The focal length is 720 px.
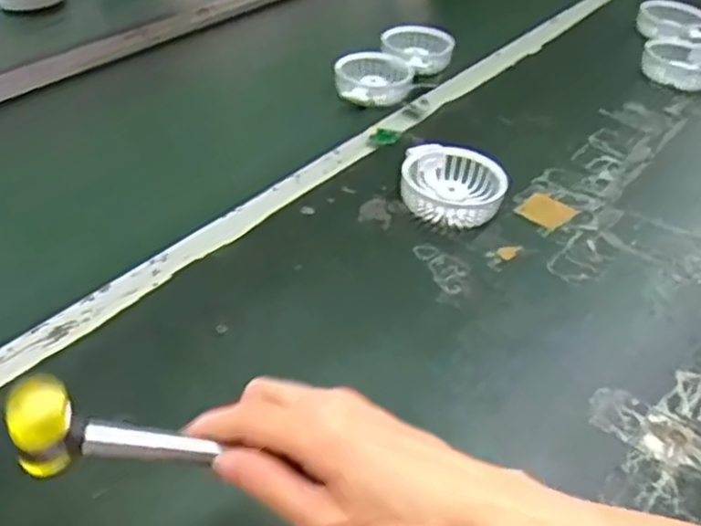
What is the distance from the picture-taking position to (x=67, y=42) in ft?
3.61

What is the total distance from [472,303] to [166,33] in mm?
725

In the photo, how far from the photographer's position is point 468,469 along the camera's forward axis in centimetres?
32.1

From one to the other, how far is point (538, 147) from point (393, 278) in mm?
254

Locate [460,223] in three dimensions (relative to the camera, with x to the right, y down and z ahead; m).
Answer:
(0.096, -0.035, 0.627)

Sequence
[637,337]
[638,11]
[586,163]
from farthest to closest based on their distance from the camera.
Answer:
1. [638,11]
2. [586,163]
3. [637,337]

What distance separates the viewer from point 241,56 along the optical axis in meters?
1.31

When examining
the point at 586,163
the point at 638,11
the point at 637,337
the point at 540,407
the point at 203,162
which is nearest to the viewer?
the point at 540,407

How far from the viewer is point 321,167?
69.8 centimetres

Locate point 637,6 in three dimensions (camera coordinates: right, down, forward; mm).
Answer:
(379, -338, 952)

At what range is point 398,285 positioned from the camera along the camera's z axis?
56.1cm

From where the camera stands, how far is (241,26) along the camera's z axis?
1284mm

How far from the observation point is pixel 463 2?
145.4 cm

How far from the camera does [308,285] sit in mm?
551

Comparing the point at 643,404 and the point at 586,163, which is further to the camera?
the point at 586,163

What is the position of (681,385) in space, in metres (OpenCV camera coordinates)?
(0.234, 0.087, 0.509)

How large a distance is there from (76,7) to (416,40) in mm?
651

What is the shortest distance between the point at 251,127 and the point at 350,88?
0.59m

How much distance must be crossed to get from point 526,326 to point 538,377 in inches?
1.78

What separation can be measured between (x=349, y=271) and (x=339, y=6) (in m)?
0.94

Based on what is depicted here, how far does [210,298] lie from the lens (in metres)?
0.53

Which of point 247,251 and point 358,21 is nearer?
point 247,251

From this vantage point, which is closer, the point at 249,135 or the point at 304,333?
the point at 304,333
